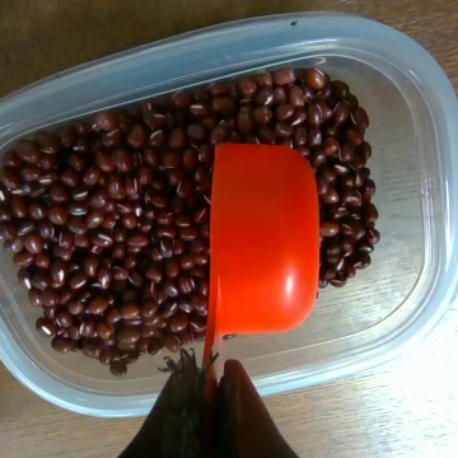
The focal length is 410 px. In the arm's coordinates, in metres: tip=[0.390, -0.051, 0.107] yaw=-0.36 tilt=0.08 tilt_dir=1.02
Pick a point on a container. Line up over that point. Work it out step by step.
Container: at (331, 354)
Going straight down, the gripper lands at: (215, 332)
Error right in the picture ≈ 0.042 m
Error up in the picture ≈ -0.027 m
Picture right, in the arm's axes = (cos(yaw), sin(yaw)) = (cos(-0.36), sin(-0.36)) = (0.936, -0.352)
Picture up, in the arm's axes = (-sin(yaw), cos(yaw)) = (0.352, 0.936)
Move = error right × picture right + error up × picture up = 0.042 × (0.936, -0.352) + (-0.027) × (0.352, 0.936) = (0.030, -0.040) m
Goal = tip + move = (0.390, -0.051) + (0.030, -0.040) = (0.420, -0.091) m
Length of the move = √(0.030² + (-0.040)²) = 0.050 m
Already lined up (within 0.02 m)? 0.050 ≥ 0.02, so no
